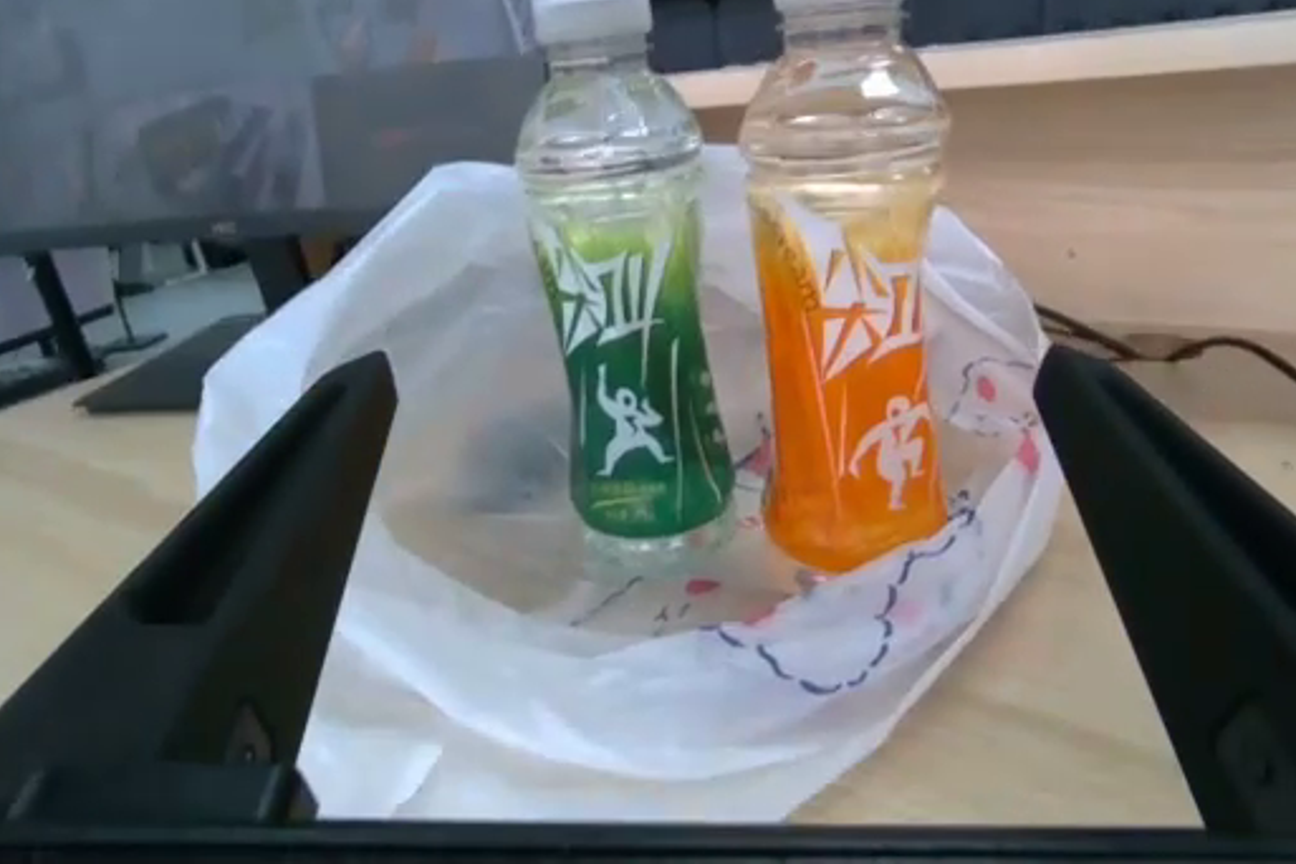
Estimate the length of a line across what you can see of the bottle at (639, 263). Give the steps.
Physical span ≈ 5.7 cm
Endpoints: (541, 273), (697, 258)
Span in the image = sqrt((697 - 541)^2 + (273 - 258)^2) = 157 px
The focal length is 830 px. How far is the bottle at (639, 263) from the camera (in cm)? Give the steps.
Depth = focal length * physical span / span in the image = 830 * 5.7 / 157 = 30.1 cm
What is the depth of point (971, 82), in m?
0.413
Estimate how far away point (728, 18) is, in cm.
195.9
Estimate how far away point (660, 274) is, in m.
0.296
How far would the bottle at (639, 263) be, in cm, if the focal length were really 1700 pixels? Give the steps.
Depth = focal length * physical span / span in the image = 1700 * 5.7 / 157 = 61.7 cm
